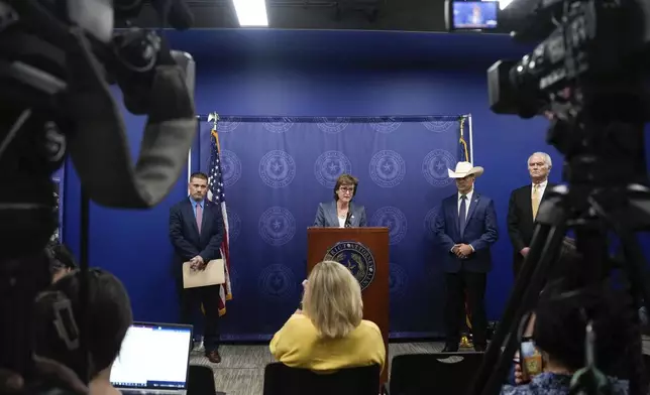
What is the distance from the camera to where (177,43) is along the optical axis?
196 inches

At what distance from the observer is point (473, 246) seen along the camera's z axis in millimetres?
4414

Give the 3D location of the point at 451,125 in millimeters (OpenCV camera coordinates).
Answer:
(1249, -712, 5164)

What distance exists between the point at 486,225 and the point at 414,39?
1845 millimetres

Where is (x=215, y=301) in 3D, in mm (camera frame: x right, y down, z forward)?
(-942, 899, 4504)

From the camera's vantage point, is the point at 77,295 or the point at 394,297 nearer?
the point at 77,295

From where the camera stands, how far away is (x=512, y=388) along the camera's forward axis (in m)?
1.22

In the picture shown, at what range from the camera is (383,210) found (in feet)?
16.8

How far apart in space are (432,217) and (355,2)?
2.12 m

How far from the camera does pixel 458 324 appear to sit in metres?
4.56

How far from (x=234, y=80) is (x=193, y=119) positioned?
491 cm

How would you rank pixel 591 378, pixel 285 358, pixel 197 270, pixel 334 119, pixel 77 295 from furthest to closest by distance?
pixel 334 119, pixel 197 270, pixel 285 358, pixel 591 378, pixel 77 295

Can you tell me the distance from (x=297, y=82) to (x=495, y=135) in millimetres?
2125

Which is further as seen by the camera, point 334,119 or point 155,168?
point 334,119

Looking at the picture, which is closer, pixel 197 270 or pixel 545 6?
pixel 545 6

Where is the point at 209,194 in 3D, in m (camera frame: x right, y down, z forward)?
(-1.02, -0.02, 4.63)

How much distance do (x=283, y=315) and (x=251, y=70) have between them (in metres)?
2.51

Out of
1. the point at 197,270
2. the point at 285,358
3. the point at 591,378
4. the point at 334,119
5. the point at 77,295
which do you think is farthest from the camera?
the point at 334,119

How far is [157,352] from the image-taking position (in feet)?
5.81

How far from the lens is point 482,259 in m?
4.45

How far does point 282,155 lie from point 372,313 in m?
2.11

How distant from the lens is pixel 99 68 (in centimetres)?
51

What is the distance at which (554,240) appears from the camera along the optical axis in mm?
725
